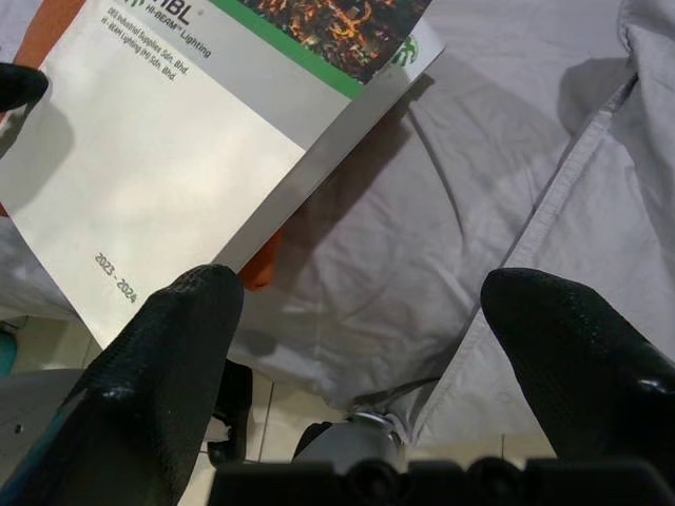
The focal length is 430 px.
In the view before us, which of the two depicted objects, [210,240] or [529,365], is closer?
[529,365]

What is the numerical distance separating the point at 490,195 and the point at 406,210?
0.056 metres

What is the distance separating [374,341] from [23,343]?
0.844 meters

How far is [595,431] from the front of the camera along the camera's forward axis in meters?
0.068

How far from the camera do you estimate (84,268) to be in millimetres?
233

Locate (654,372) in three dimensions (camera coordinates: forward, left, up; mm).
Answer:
(60, -44, -17)

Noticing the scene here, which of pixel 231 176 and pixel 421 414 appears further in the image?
pixel 421 414

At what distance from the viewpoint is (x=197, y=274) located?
3.58 inches

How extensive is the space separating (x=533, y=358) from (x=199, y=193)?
0.177 meters

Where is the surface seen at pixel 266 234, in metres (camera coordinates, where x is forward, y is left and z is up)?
(0.226, 0.039, 0.008)

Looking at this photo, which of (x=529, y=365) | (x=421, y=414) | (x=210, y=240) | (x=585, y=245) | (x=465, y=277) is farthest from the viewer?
(x=421, y=414)

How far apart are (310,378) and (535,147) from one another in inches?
10.96

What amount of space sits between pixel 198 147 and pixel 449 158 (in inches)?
6.54

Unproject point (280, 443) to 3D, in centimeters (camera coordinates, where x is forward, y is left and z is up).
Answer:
(68.3, 9.7, -30.8)

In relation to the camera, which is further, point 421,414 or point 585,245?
point 421,414

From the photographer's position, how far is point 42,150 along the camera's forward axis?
251mm

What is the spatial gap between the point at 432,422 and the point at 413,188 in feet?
0.574

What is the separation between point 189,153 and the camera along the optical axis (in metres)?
0.220

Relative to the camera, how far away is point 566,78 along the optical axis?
0.296 metres

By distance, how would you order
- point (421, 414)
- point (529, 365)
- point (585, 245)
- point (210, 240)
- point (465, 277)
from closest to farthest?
1. point (529, 365)
2. point (210, 240)
3. point (585, 245)
4. point (465, 277)
5. point (421, 414)

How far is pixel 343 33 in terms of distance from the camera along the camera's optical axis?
20.6 cm

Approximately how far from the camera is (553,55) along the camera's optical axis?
305mm

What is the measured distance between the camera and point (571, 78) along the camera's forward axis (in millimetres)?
295
